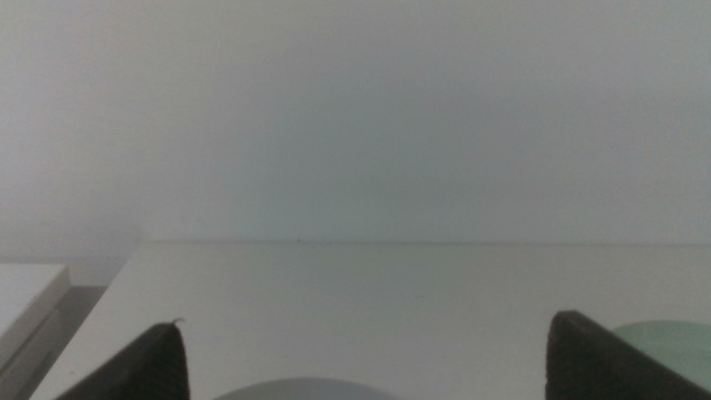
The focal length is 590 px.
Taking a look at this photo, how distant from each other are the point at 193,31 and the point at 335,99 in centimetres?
15.2

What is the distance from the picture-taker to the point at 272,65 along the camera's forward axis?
1.925 feet

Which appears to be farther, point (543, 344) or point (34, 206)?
point (34, 206)

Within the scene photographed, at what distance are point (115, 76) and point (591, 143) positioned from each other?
1.607 feet

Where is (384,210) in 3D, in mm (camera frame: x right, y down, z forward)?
(31, 11, 648)

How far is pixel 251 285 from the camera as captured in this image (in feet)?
1.850

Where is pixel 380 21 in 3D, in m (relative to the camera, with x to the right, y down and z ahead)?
(0.024, -0.172, 0.572)

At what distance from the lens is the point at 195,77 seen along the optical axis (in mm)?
590

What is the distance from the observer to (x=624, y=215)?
654mm

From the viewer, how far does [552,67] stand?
23.25 inches

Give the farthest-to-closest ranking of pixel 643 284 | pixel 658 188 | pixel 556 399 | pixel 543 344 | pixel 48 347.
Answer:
pixel 658 188 → pixel 643 284 → pixel 48 347 → pixel 543 344 → pixel 556 399

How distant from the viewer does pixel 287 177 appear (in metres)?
0.632

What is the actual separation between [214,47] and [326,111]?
12.6cm

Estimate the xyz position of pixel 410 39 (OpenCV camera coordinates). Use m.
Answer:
(0.053, -0.156, 0.578)

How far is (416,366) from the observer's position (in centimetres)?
45.1

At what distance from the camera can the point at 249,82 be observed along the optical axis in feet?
1.946

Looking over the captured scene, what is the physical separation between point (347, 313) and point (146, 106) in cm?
29.5

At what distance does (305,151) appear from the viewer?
62.1 centimetres

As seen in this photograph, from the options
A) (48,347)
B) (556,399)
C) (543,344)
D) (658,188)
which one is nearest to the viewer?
(556,399)

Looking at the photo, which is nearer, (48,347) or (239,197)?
(48,347)

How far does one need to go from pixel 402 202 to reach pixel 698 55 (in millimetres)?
324

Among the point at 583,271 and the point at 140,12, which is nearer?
the point at 140,12

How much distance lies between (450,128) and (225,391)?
0.344 metres
